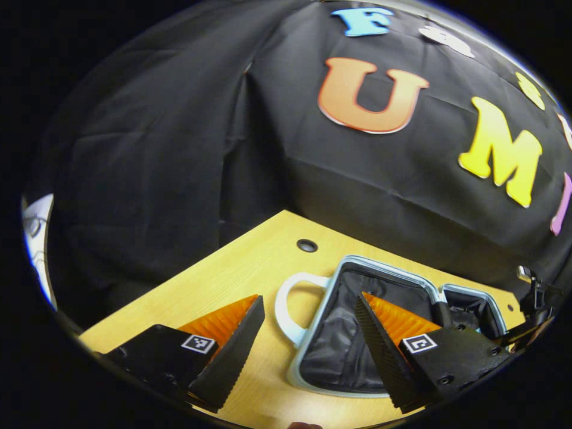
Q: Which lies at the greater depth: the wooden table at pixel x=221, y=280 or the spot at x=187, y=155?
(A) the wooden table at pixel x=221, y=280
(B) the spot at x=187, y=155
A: (B)
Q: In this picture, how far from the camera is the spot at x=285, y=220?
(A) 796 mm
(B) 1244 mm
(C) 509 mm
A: (C)
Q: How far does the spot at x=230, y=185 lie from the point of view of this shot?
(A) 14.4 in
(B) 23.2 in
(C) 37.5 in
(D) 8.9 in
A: (B)
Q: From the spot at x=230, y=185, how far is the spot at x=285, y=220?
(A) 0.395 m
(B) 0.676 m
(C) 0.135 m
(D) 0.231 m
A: (D)
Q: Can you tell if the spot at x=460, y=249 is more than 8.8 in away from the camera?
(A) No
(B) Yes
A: (B)
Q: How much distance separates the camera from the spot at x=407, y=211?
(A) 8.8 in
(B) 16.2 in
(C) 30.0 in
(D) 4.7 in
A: (B)
